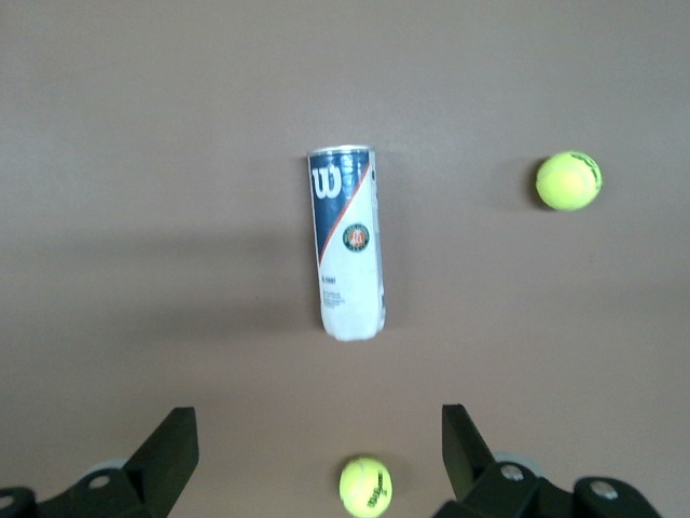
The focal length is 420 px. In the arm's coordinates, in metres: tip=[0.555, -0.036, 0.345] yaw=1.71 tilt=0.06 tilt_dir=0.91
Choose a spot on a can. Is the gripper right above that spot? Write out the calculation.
Can: pixel (341, 169)
Spot straight below the gripper: (324, 273)
Offset right in the image: about 0.020 m
Offset up in the image: about 0.110 m
Image right, in the arm's axes = (cos(yaw), sin(yaw)) = (cos(1.71), sin(1.71)) = (-0.139, 0.990)
Image up, in the arm's axes = (-sin(yaw), cos(yaw)) = (-0.990, -0.139)
Move = offset right * image right + offset up * image up = 0.020 * (-0.139, 0.990) + 0.110 * (-0.990, -0.139) = (-0.112, 0.005) m
New position = tip + move = (0.555, -0.036) + (-0.112, 0.005) = (0.443, -0.031) m
Distance to move = sqrt((-0.112)^2 + 0.005^2) = 0.112 m
Lined up (within 0.02 m)? 0.112 >= 0.02, so no
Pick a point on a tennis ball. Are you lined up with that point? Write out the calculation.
Tennis ball: pixel (568, 178)
Spot straight below the gripper: (324, 273)
Offset right in the image: about 0.273 m
Offset up in the image: about 0.100 m
Image right, in the arm's axes = (cos(yaw), sin(yaw)) = (cos(1.71), sin(1.71)) = (-0.139, 0.990)
Image up, in the arm's axes = (-sin(yaw), cos(yaw)) = (-0.990, -0.139)
Move = offset right * image right + offset up * image up = 0.273 * (-0.139, 0.990) + 0.100 * (-0.990, -0.139) = (-0.137, 0.256) m
New position = tip + move = (0.555, -0.036) + (-0.137, 0.256) = (0.418, 0.220) m
Distance to move = sqrt((-0.137)^2 + 0.256^2) = 0.290 m
Lined up (within 0.02 m)? 0.290 >= 0.02, so no
